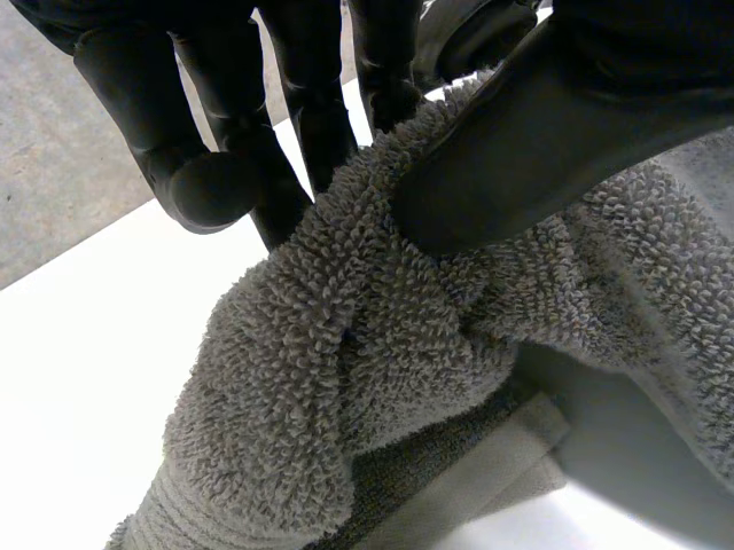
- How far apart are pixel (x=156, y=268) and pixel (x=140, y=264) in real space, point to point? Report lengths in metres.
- 0.033 metres
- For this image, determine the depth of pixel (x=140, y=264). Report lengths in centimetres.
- 59.9 centimetres
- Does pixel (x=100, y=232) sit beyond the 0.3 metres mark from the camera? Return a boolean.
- true
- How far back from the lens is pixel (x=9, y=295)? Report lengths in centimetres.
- 61.2 centimetres
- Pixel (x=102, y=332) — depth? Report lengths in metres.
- 0.510 metres
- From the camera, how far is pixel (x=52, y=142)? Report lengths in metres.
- 0.629 metres
